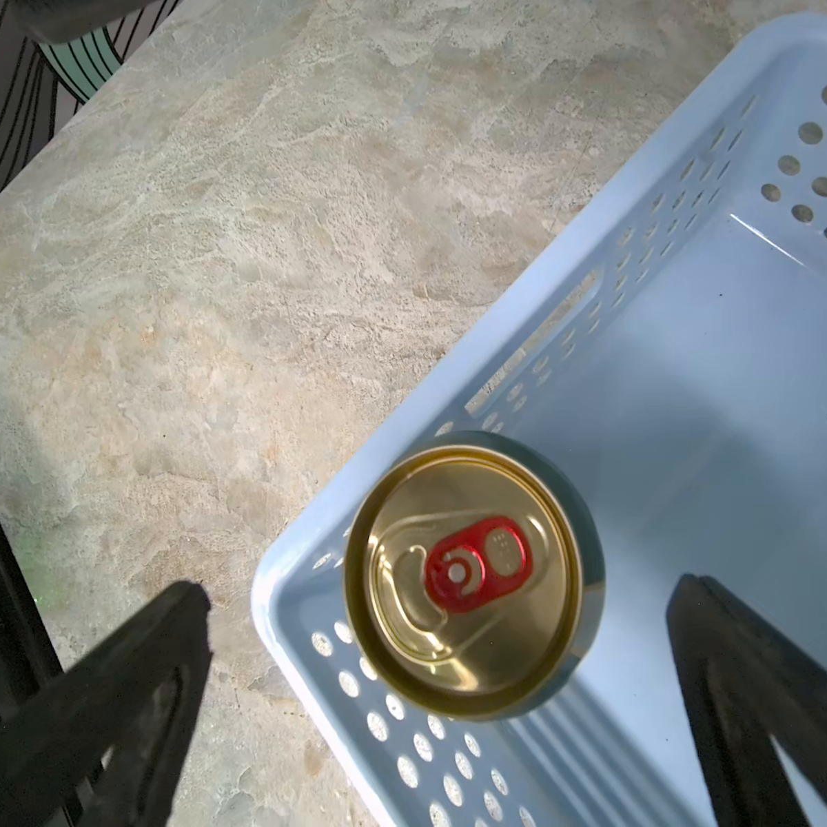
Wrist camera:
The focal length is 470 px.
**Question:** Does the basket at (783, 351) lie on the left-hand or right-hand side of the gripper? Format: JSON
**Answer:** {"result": "right"}

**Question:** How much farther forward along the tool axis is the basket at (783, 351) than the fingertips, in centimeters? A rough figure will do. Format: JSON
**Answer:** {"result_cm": 13}

